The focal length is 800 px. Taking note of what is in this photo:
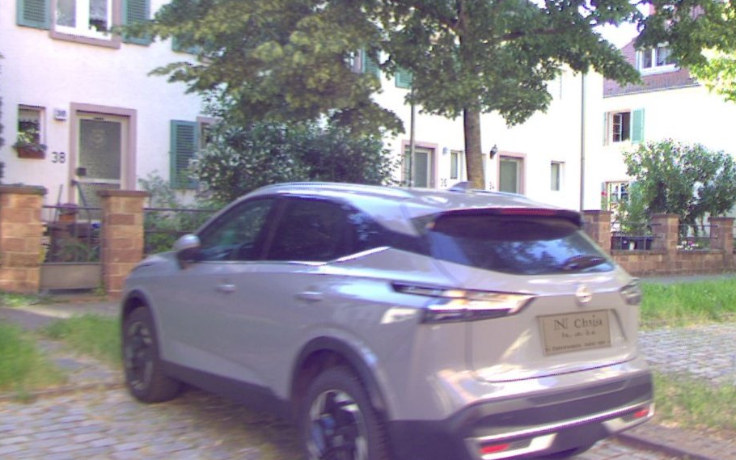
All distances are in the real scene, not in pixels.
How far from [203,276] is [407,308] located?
2022 mm

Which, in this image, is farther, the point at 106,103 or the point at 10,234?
the point at 106,103

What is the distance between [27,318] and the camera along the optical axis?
9.54 m

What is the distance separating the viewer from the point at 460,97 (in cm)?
1043

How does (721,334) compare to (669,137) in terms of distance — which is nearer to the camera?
(721,334)

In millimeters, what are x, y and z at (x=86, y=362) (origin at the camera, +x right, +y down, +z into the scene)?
(-2398, 1088, 6970)

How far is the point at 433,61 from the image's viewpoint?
9525mm

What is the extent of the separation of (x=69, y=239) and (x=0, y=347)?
7709 millimetres

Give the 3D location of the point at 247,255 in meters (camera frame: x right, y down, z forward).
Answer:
(-0.74, 0.15, 5.01)

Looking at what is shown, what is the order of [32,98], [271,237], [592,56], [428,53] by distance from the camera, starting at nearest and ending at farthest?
[271,237] < [428,53] < [592,56] < [32,98]

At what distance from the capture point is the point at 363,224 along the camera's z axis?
13.9 feet

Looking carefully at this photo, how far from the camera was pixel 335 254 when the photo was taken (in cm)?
434

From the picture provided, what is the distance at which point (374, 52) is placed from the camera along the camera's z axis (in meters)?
9.94

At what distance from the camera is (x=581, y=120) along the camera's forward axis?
2453 centimetres

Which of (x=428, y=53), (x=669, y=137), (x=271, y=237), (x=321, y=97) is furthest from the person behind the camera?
(x=669, y=137)

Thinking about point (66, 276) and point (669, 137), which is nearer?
point (66, 276)

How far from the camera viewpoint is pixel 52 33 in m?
15.0

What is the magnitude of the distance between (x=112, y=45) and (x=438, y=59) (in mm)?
8514

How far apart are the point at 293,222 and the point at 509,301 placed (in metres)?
1.60

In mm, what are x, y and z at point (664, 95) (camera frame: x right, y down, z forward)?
(11496, -5005, 30608)

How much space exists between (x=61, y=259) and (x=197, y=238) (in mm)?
7775

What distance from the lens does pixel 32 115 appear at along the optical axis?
15.1 metres

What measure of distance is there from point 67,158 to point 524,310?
1327 centimetres
